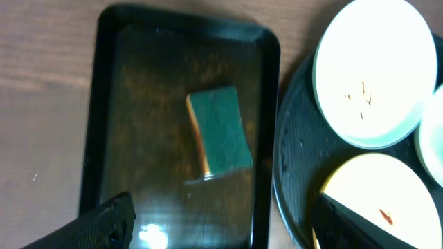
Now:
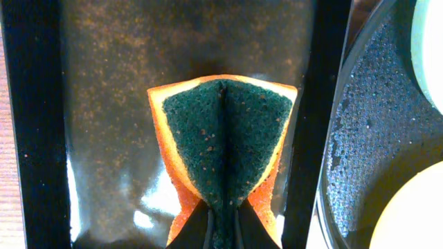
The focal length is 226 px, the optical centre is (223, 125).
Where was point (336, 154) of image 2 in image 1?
[284, 163]
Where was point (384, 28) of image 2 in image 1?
[301, 87]
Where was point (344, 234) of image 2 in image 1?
[297, 221]
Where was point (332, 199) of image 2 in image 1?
[285, 193]
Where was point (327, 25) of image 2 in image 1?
[269, 85]
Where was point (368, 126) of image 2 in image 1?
[301, 144]
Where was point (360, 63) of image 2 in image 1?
[291, 106]
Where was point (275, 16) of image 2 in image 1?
[241, 80]
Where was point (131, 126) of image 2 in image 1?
[151, 146]
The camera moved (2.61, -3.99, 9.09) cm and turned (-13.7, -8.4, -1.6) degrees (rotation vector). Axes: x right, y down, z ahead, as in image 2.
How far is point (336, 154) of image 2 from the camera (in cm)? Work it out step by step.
Same point in image 1: (284, 163)
Lens distortion: small
Corrected for the turn = (284, 163) rotated by (13.7, 8.4, 1.6) degrees = (320, 111)
Shift in y = 111 − 154 = -43 px
Pixels from centre = 111 − 125 = -14 px
Depth = (focal length × move down − pixels from centre × move ahead) ÷ shift = (226 × (-3.99) − (-14) × 9.09) ÷ (-43) = (-901.74 − (-127.26)) ÷ (-43) = -774.48 ÷ (-43) = 18.0 cm
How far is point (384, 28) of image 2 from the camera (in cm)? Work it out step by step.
Same point in image 1: (301, 87)
Lens distortion: small
Corrected for the turn = (301, 87) rotated by (13.7, 8.4, 1.6) degrees = (350, 26)
Shift in x = 350 − 384 = -34 px
Pixels from centre = 350 − 223 = 127 px
Depth = (focal length × move right − pixels from centre × move ahead) ÷ shift = (226 × 2.61 − 127 × 9.09) ÷ (-34) = (589.86 − 1154.43) ÷ (-34) = -564.57 ÷ (-34) = 16.6 cm
